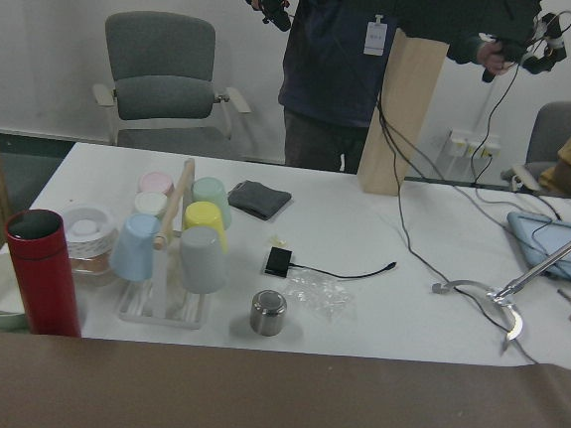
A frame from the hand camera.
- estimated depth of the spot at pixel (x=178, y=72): 195 centimetres.
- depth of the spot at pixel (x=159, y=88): 193 centimetres.
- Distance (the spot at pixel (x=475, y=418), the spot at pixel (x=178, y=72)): 176 centimetres.
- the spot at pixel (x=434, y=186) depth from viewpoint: 128 centimetres.
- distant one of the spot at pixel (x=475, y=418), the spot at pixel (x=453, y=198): The spot at pixel (x=453, y=198).
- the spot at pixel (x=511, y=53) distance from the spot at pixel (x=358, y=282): 70 centimetres.
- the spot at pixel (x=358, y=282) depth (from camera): 89 centimetres.
